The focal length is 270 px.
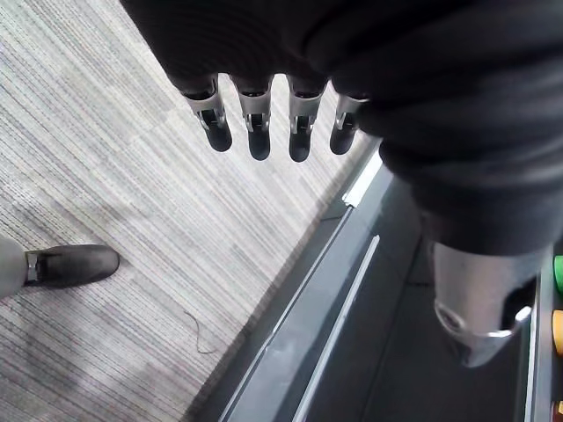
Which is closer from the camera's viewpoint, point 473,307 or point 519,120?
point 519,120

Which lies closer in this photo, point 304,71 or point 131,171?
point 304,71

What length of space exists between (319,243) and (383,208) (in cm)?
24.2

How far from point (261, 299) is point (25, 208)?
47.3 cm

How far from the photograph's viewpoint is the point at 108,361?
469mm

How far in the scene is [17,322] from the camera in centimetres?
41.0

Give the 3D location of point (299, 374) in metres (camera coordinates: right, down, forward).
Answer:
(0.018, 0.311, 0.539)

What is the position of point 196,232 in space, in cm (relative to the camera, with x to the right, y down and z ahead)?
(-20.5, 2.9, 58.6)

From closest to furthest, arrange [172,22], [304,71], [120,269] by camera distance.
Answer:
[172,22], [304,71], [120,269]

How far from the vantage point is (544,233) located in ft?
0.200

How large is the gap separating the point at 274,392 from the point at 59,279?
15.97 inches

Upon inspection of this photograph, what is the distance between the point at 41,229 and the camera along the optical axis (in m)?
0.438

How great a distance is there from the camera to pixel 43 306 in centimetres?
43.1

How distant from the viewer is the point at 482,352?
3.31 inches

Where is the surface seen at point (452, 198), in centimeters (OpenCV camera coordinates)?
(3.8, -0.5, 6.3)

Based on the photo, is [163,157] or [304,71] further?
[163,157]

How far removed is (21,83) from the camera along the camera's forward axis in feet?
1.451

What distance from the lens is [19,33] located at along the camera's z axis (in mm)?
446

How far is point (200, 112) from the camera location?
0.136 metres

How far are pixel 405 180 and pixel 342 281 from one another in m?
0.611

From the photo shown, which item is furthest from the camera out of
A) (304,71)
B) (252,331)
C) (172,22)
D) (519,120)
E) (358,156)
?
(358,156)

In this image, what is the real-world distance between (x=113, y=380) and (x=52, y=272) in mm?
218

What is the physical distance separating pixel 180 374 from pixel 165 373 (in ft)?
0.096
